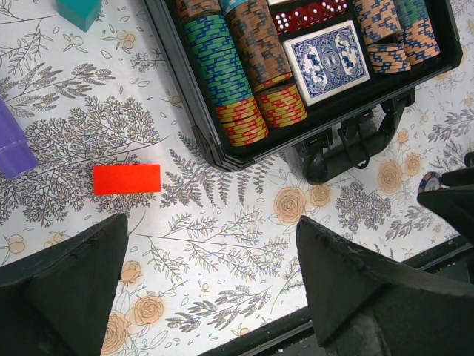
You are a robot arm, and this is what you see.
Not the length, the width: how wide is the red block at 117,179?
~0.9 inches

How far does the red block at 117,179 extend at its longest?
~2.1 inches

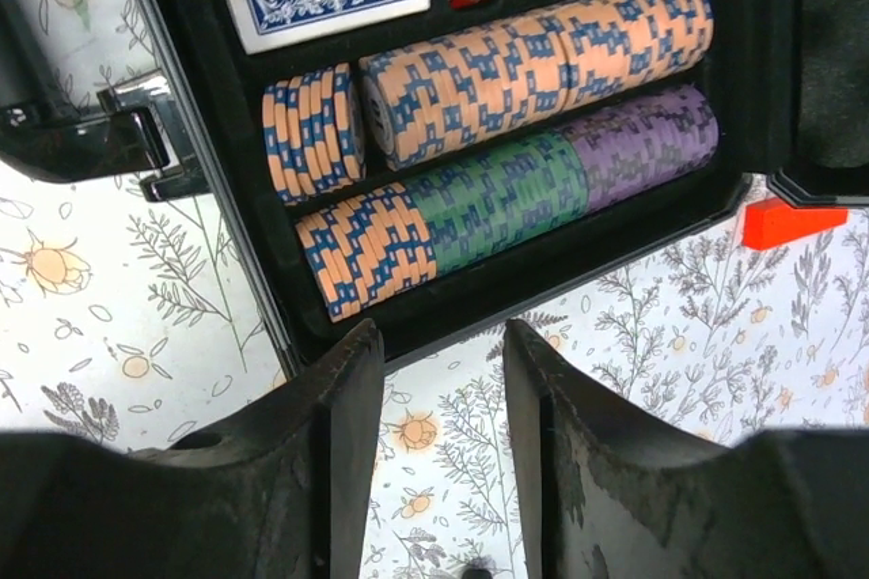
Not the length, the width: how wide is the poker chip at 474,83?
~1.4 inches

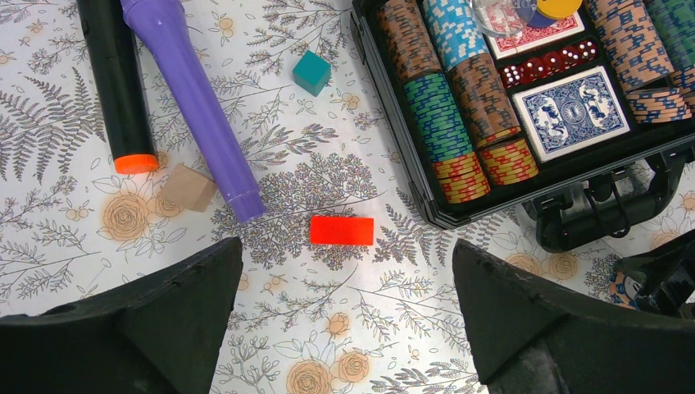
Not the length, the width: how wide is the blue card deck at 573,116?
~2.5 inches

